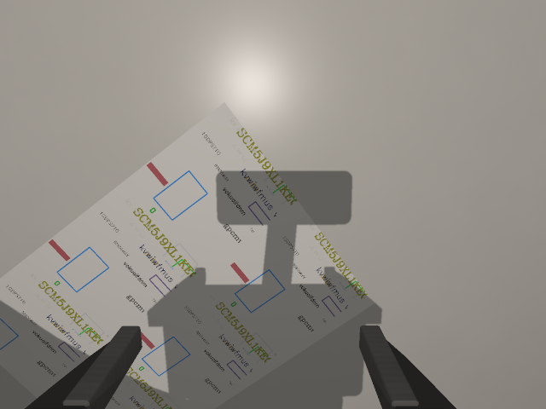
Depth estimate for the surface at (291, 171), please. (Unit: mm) 271 mm
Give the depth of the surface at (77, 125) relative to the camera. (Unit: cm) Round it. 26 cm
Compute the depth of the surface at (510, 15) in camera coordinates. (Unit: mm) 250 mm
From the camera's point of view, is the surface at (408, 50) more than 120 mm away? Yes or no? Yes
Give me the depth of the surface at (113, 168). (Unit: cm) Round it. 27 cm
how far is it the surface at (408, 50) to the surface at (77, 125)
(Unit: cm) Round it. 25 cm
